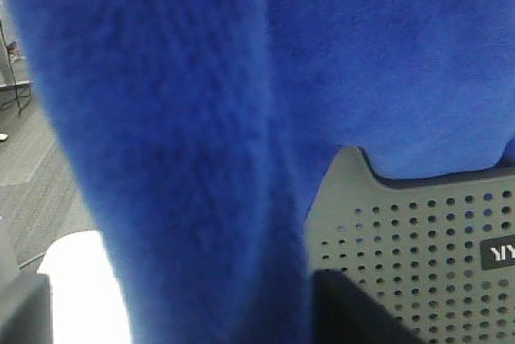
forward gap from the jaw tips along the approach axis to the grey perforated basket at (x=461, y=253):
7.9 in
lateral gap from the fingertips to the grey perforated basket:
Right: 6.4 in
